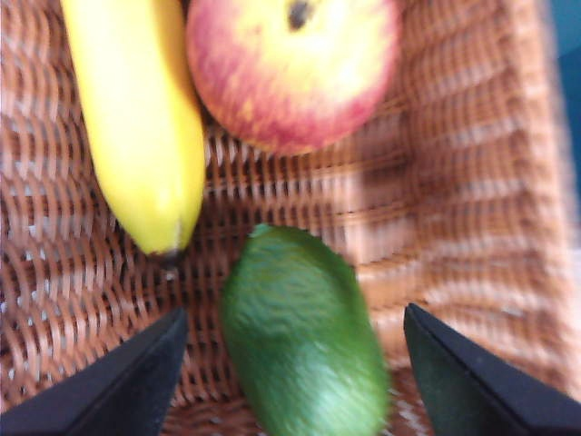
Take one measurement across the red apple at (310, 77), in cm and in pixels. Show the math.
Physical size ~ 6.4 cm
Endpoints: (192, 77), (390, 77)
Size in the image = 390 - 192 = 198 px
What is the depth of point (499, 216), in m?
0.148
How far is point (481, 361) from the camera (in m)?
0.087
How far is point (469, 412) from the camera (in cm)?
8.5
